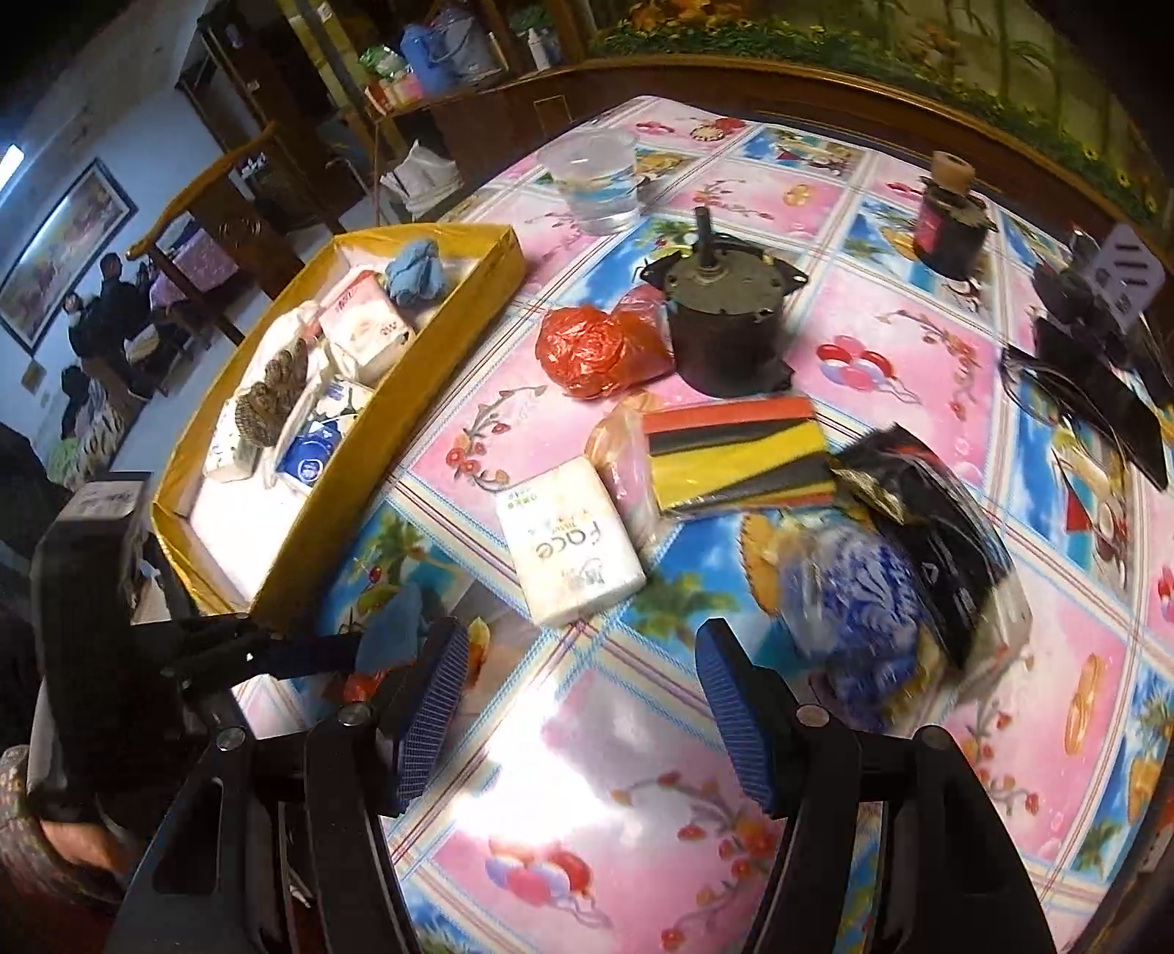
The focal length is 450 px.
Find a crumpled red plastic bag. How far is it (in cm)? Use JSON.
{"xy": [595, 348], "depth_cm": 21.8}
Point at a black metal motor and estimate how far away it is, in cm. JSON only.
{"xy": [723, 330], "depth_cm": 17.8}
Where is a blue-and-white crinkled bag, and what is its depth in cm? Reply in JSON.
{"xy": [852, 624], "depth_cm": 13.7}
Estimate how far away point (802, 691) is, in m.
0.155
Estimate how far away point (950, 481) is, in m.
0.134
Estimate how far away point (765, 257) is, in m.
0.183
